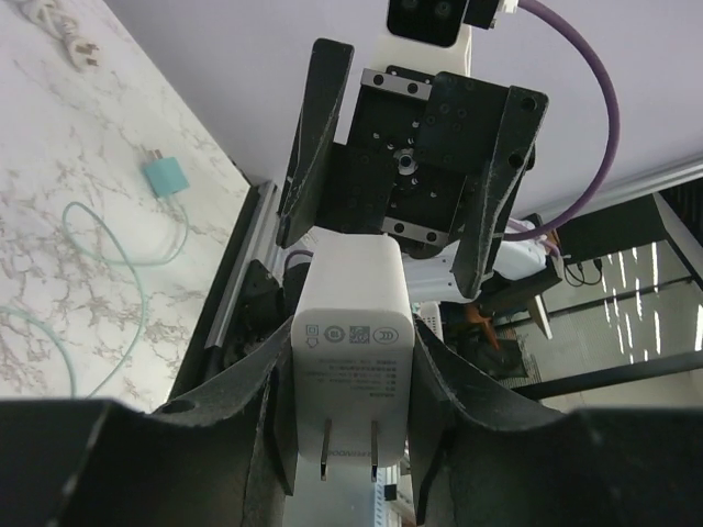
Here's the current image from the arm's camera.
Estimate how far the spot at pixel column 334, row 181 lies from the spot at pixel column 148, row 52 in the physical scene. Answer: 0.568 meters
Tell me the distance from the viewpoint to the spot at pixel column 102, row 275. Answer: 0.432 meters
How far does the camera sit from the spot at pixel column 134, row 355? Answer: 0.437 meters
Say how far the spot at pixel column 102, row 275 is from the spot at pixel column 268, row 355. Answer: 0.408 meters
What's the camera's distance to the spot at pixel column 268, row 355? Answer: 0.101 meters
